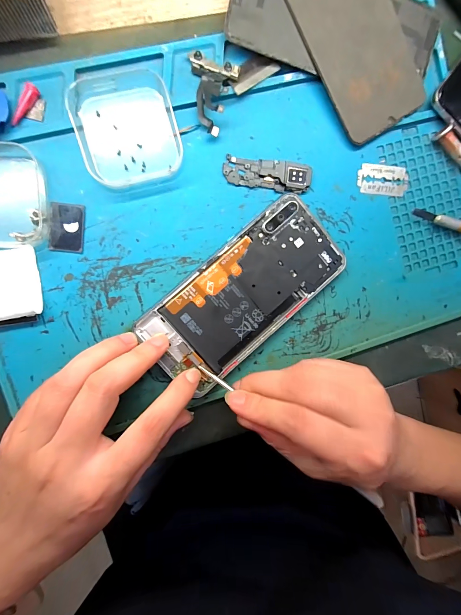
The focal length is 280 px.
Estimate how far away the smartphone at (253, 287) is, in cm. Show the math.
Opposite edges: (160, 366), (321, 226)
Real size across the line of sight ~ 15.7 cm
Size in pixels = sqrt((321 - 160)**2 + (366 - 226)**2) = 213 px
Depth = focal length * real size / size in pixels = 280 * 15.7 / 213 = 20.6 cm
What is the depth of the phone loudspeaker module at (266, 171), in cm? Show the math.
Opposite edges: (222, 168), (311, 181)
Real size across the line of sight ~ 6.6 cm
Size in pixels = sqrt((311 - 222)**2 + (181 - 168)**2) = 90 px
Depth = focal length * real size / size in pixels = 280 * 6.6 / 90 = 20.5 cm
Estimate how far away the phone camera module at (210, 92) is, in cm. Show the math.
Opposite edges: (212, 61), (213, 136)
Real size across the line of sight ~ 5.2 cm
Size in pixels = sqrt((213 - 212)**2 + (136 - 61)**2) = 75 px
Depth = focal length * real size / size in pixels = 280 * 5.2 / 75 = 19.4 cm
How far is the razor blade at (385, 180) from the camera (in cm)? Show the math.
Opposite edges: (357, 177), (408, 183)
Real size across the line of sight ~ 4.0 cm
Size in pixels = sqrt((408 - 357)**2 + (183 - 177)**2) = 51 px
Depth = focal length * real size / size in pixels = 280 * 4.0 / 51 = 22.0 cm
